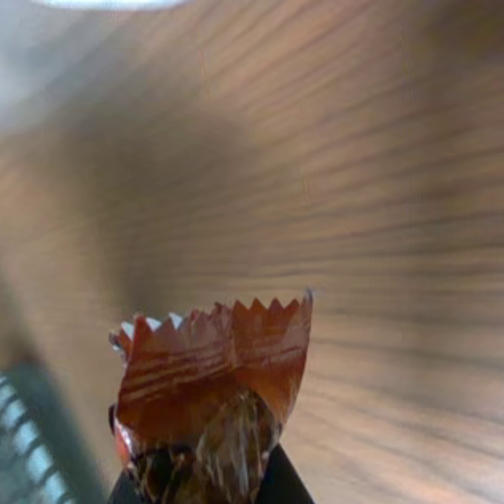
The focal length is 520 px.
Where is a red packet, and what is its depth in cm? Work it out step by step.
Position in the image: (209, 385)
Endpoints: (115, 438), (280, 432)
Apparent span = √((280 − 115)² + (438 − 432)²) = 165 px
Actual span ≈ 2.3 cm
Depth = focal length × actual span / apparent span = 520 × 2.3 / 165 = 7.2 cm
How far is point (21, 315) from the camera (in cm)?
58.0
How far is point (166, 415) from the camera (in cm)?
7.0
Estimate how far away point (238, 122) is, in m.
0.164
